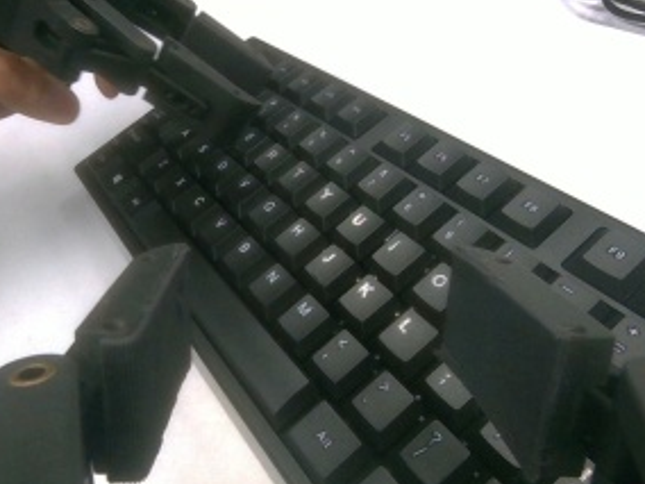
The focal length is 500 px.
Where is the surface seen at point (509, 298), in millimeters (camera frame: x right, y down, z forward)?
(29, 9, 81)

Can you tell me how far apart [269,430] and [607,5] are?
25.0cm

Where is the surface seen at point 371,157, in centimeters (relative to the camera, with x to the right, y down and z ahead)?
(1.9, -3.4, 20.0)

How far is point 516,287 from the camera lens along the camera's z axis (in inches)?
3.26

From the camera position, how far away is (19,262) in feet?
0.79

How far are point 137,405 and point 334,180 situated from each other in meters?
0.15

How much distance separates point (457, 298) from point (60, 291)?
197mm

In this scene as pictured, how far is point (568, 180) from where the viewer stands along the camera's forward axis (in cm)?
20.0

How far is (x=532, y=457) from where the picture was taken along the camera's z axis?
0.249 feet

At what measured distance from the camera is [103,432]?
0.07 m

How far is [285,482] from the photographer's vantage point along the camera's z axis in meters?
0.14

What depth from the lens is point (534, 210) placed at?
16.7 cm

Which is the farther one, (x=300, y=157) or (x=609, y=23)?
(x=609, y=23)

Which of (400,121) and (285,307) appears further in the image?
(400,121)

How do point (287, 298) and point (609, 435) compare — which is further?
point (287, 298)

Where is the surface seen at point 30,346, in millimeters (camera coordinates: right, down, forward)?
(-130, 47, 208)

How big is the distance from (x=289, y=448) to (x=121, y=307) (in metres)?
0.09

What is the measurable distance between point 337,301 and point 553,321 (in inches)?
3.84

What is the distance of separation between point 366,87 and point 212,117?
0.342ft

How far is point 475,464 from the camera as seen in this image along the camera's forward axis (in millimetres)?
129

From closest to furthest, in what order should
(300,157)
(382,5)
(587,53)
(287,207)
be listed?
(287,207) < (300,157) < (587,53) < (382,5)

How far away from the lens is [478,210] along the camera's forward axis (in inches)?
6.91

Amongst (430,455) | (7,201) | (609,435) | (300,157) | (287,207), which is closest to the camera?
(609,435)
